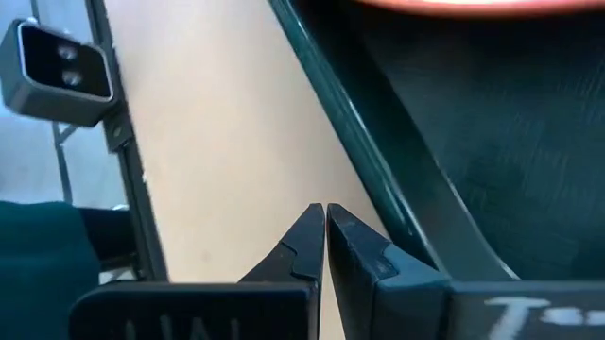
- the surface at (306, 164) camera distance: 0.13 m.
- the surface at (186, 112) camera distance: 0.17 m.
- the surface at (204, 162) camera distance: 0.17 m.
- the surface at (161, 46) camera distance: 0.19 m.
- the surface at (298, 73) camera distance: 0.14 m.
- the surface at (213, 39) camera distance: 0.17 m.
